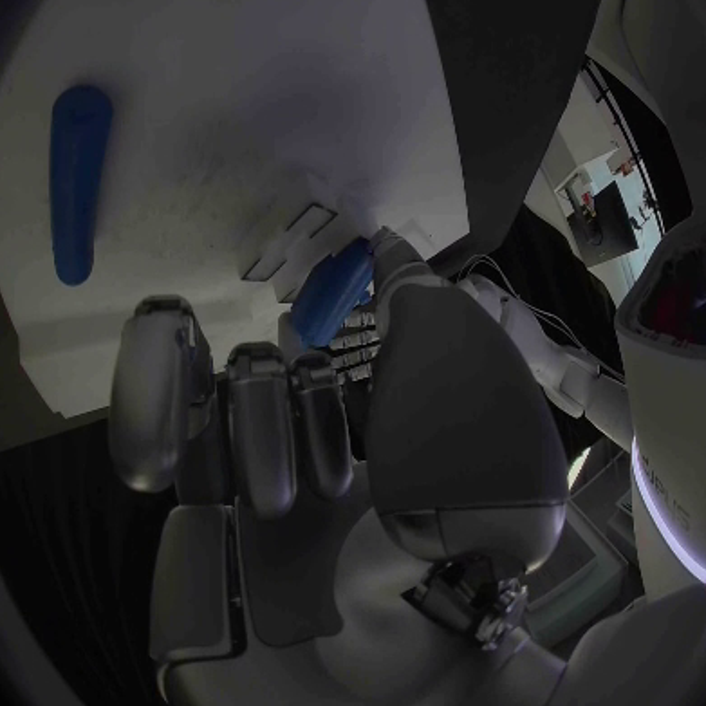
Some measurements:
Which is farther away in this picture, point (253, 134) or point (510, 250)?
Point (510, 250) lies farther out.
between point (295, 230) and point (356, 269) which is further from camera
Looks like point (356, 269).
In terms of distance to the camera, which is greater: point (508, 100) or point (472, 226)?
Point (472, 226), I'd say.
